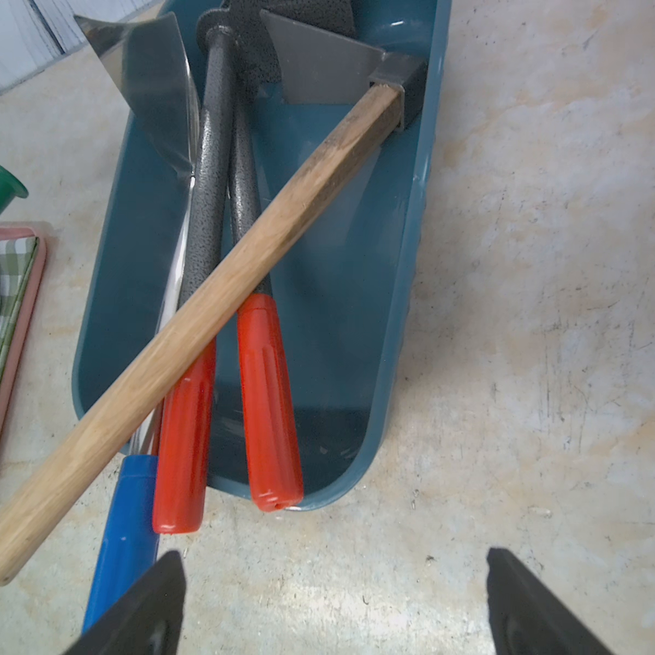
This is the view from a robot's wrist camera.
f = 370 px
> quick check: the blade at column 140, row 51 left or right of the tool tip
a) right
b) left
b)
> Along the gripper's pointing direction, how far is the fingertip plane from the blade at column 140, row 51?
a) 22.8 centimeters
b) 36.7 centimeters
a)
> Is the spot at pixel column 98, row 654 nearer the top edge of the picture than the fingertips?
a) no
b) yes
a)
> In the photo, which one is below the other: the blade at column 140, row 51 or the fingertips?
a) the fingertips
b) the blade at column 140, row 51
a)
